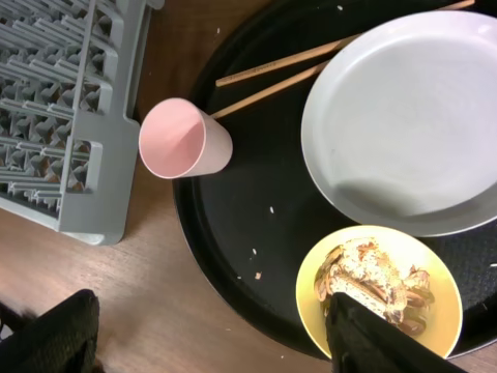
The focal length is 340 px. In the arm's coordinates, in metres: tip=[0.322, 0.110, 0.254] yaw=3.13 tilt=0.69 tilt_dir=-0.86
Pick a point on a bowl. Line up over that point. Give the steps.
Bowl: at (407, 250)
Where the gripper would land: (333, 242)
Offset right in the image ≈ 0.056 m
Offset up in the image ≈ -0.004 m
Image right, in the arm's axes = (cos(yaw), sin(yaw)) = (cos(3.13), sin(3.13)) = (-1.000, 0.012)
Image up, in the arm's axes = (-sin(yaw), cos(yaw)) = (-0.012, -1.000)
Move = offset right × image right + offset up × image up = 0.056 × (-1.000, 0.012) + (-0.004) × (-0.012, -1.000) = (-0.056, 0.005) m
Goal = tip + move = (0.322, 0.110) + (-0.056, 0.005) = (0.266, 0.115) m
Length of the move = √((-0.056)² + 0.005²) = 0.056 m
Lined up before moving (within 0.02 m)? 0.056 ≥ 0.02, so no
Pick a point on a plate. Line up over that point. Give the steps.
Plate: at (424, 131)
Where the gripper would land: (333, 242)
Offset right in the image ≈ 0.072 m
Offset up in the image ≈ 0.098 m
Image right, in the arm's axes = (cos(yaw), sin(yaw)) = (cos(3.13), sin(3.13)) = (-1.000, 0.012)
Image up, in the arm's axes = (-sin(yaw), cos(yaw)) = (-0.012, -1.000)
Move = offset right × image right + offset up × image up = 0.072 × (-1.000, 0.012) + 0.098 × (-0.012, -1.000) = (-0.073, -0.097) m
Goal = tip + move = (0.322, 0.110) + (-0.073, -0.097) = (0.249, 0.013) m
Length of the move = √((-0.073)² + (-0.097)²) = 0.121 m
Lined up before moving (within 0.02 m)? 0.121 ≥ 0.02, so no
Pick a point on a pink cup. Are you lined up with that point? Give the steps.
Pink cup: at (184, 139)
Where the gripper would land: (333, 242)
Offset right in the image ≈ -0.150 m
Offset up in the image ≈ 0.102 m
Image right, in the arm's axes = (cos(yaw), sin(yaw)) = (cos(3.13), sin(3.13)) = (-1.000, 0.012)
Image up, in the arm's axes = (-sin(yaw), cos(yaw)) = (-0.012, -1.000)
Move = offset right × image right + offset up × image up = -0.150 × (-1.000, 0.012) + 0.102 × (-0.012, -1.000) = (0.149, -0.104) m
Goal = tip + move = (0.322, 0.110) + (0.149, -0.104) = (0.471, 0.006) m
Length of the move = √(0.149² + (-0.104)²) = 0.182 m
Lined up (within 0.02 m)? 0.182 ≥ 0.02, so no
